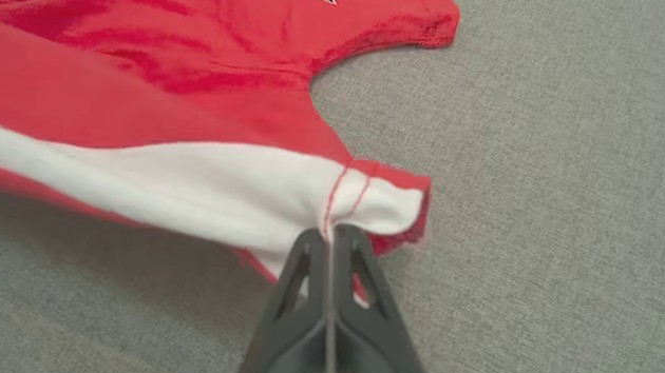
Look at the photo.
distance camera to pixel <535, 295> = 23.7 cm
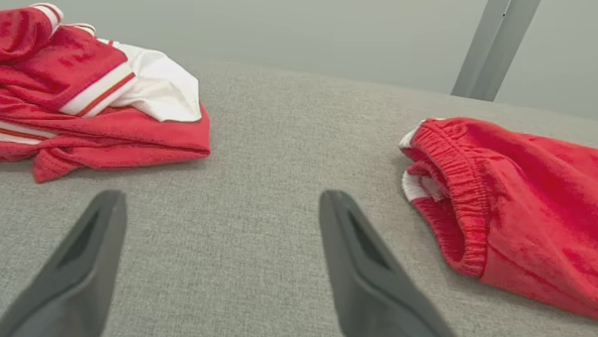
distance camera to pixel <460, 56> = 83.9 cm
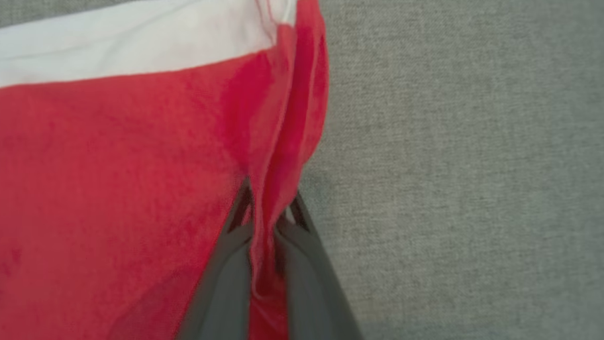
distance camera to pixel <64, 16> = 11.0 cm
